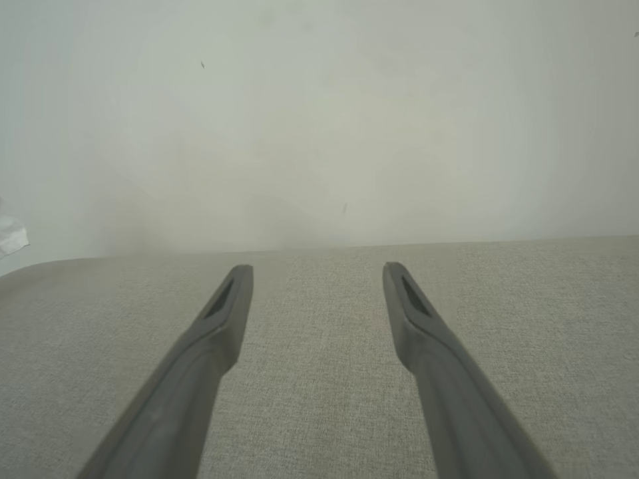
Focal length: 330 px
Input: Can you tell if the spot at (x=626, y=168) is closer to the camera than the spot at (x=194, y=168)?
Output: Yep.
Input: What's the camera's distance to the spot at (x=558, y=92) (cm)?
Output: About 41.8 cm.
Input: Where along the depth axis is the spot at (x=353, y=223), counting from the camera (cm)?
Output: About 55.5 cm.
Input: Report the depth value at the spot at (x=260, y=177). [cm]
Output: About 56.2 cm.
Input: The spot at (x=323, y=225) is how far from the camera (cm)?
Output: About 56.9 cm.
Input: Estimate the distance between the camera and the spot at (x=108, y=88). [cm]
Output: About 56.7 cm.
